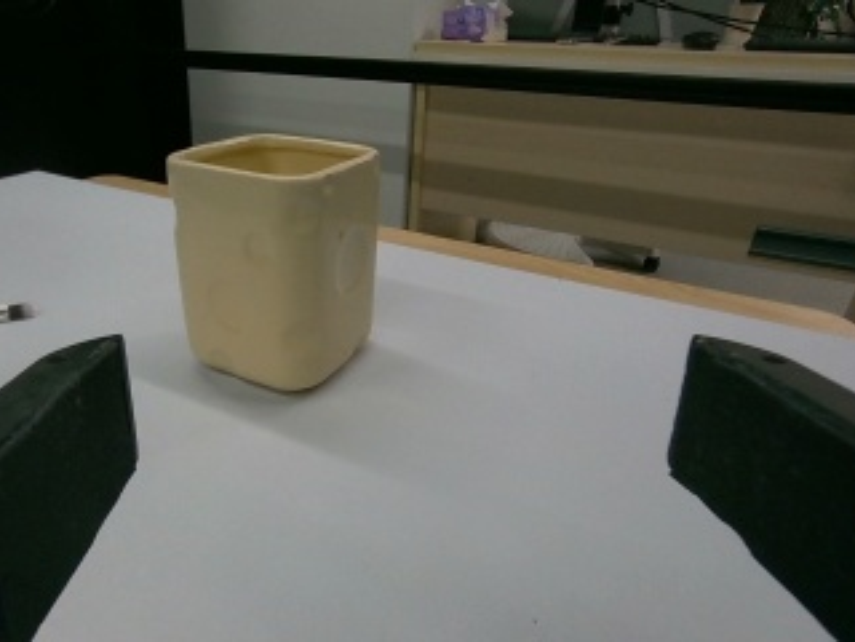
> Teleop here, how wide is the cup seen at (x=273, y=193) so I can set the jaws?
I'd put it at 9.5 cm.
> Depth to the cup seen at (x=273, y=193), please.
23.4 cm.
